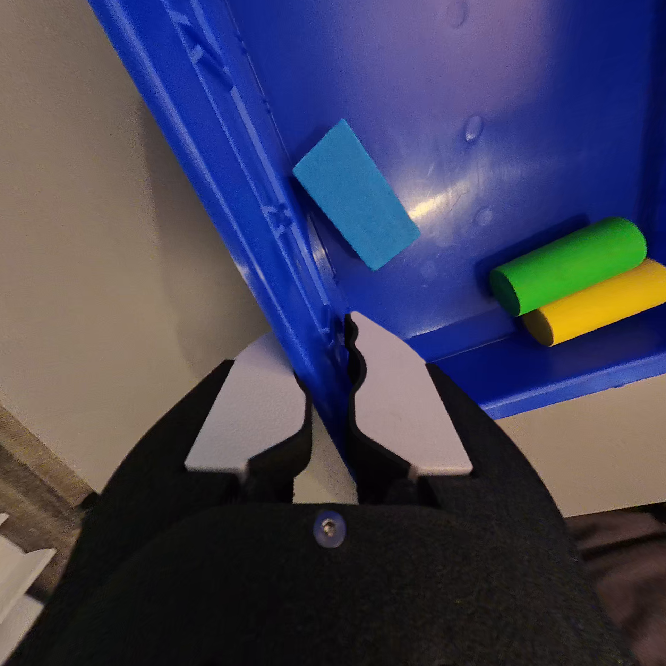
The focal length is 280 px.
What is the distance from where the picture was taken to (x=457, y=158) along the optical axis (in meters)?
0.145

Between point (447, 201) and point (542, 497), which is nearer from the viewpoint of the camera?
point (542, 497)

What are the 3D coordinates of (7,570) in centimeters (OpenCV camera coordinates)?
(-181.6, 132.4, 156.0)

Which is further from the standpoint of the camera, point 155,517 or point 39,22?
point 39,22

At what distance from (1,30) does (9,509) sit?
2293 millimetres

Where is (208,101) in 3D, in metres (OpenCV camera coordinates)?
(-0.034, -0.063, 0.076)

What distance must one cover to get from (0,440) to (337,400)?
1890mm

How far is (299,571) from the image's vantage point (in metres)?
0.044

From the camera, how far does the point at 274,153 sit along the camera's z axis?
11.8 centimetres

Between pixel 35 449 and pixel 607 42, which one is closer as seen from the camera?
pixel 607 42

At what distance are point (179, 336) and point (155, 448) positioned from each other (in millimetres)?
146

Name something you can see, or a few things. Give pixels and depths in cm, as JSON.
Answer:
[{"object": "green cylinder", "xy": [569, 265], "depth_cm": 14.3}, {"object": "blue flat block", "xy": [354, 195], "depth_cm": 12.7}, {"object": "yellow cylinder", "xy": [595, 304], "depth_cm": 15.0}, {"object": "blue bin", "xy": [468, 90], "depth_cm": 13.2}]

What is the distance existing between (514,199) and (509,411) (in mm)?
121

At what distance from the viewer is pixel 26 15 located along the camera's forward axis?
0.400 feet

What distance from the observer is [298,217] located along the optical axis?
0.412ft

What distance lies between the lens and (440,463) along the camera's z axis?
0.064 m

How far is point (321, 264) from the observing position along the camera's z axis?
5.65 inches

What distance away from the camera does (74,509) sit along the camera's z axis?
1458 mm
